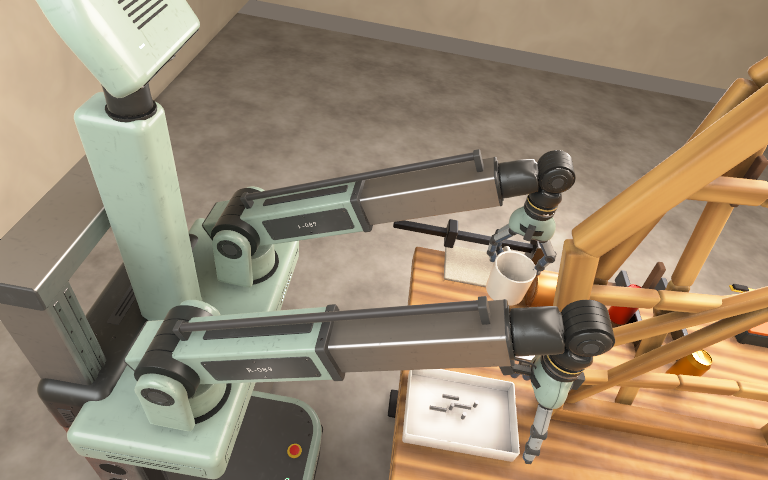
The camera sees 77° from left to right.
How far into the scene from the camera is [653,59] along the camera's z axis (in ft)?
16.302

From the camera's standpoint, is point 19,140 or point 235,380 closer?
point 235,380

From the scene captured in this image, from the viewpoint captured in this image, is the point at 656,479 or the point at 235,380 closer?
the point at 235,380

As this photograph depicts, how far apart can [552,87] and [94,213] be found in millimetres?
4461

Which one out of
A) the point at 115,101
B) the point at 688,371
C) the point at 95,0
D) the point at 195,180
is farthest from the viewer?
the point at 195,180

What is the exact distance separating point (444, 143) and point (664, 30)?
2905 mm

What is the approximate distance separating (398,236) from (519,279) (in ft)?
5.706

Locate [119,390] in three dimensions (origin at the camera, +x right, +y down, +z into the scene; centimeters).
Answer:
(-49.9, 28.4, 91.9)

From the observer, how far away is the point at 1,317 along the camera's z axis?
77.5cm

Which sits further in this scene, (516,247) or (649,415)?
(516,247)

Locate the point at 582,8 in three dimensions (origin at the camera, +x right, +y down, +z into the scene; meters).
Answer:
(1.923, -2.242, 4.721)

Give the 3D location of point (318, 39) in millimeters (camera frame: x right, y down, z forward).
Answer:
(-614, -1880, 4570)

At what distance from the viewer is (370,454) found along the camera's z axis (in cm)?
192.3

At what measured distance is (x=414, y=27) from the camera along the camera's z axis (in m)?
5.033

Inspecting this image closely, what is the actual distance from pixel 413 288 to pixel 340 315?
749 millimetres

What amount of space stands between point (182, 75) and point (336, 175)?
5.366 ft

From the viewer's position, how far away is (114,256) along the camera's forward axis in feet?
8.003

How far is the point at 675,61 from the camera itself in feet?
16.262

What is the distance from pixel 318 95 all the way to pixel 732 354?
10.550 feet

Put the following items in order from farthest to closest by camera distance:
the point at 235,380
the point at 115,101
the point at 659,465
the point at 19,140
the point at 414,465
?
the point at 19,140
the point at 659,465
the point at 414,465
the point at 235,380
the point at 115,101

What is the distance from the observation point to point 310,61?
13.881ft

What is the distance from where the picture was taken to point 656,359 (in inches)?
41.07

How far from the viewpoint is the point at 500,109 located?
13.425ft
